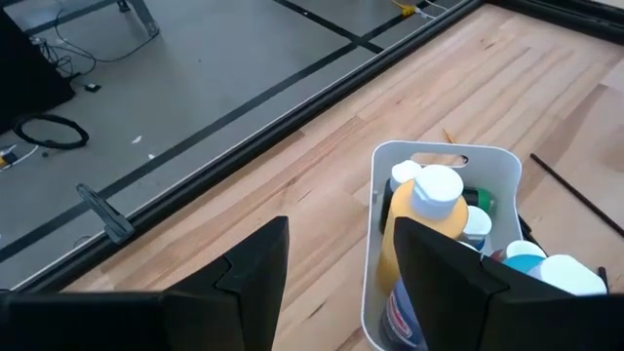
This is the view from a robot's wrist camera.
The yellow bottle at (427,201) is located ninety-one millimetres from the end effector's fingertips.
